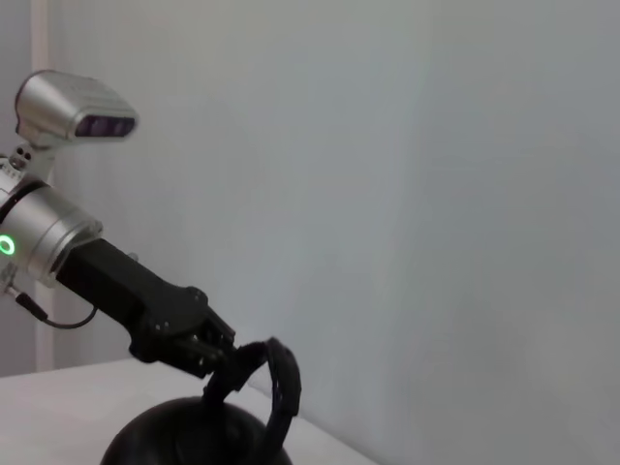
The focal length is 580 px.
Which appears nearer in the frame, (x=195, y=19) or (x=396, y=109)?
(x=396, y=109)

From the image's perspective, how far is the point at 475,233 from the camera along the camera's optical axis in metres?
0.484

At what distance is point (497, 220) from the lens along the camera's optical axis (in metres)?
0.468

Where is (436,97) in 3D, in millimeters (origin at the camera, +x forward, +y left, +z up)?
(504, -103, 117)

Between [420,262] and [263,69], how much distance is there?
0.305m

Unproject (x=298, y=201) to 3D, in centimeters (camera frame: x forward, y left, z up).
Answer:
(64.7, 1.9, 3.5)

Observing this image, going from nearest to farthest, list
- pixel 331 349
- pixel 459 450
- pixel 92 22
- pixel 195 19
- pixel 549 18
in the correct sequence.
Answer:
pixel 549 18 → pixel 459 450 → pixel 331 349 → pixel 195 19 → pixel 92 22

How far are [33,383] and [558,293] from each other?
2.055ft

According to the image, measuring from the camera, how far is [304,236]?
64.4 cm

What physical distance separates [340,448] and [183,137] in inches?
18.43

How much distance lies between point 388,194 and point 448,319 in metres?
0.127

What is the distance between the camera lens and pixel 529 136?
1.456ft

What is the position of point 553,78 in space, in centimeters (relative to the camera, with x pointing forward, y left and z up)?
(42.8, -17.1, 11.2)

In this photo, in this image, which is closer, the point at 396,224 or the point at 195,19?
the point at 396,224

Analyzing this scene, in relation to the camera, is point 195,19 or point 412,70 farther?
point 195,19

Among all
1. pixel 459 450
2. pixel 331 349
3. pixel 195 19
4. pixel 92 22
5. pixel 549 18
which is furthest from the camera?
pixel 92 22

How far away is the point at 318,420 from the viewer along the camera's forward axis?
0.646 m

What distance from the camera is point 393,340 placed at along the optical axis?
55.6 centimetres

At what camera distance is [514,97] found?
0.451m

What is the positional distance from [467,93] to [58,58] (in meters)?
0.946

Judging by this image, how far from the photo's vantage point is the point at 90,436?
606 millimetres

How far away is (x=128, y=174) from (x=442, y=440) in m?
0.671

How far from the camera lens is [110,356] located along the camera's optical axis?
106.2 cm
